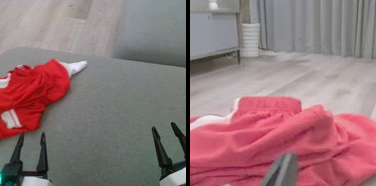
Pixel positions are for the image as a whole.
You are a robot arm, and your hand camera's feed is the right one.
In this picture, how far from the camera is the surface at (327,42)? Approximately 391.2 cm.
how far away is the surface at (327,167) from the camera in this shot Approximately 27.5 cm.
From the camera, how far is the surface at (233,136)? Approximately 24.4 cm.
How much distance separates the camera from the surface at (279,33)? Approximately 412.7 cm.
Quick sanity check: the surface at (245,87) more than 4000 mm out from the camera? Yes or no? No.
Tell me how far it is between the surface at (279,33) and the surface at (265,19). Approximately 24.2 cm.
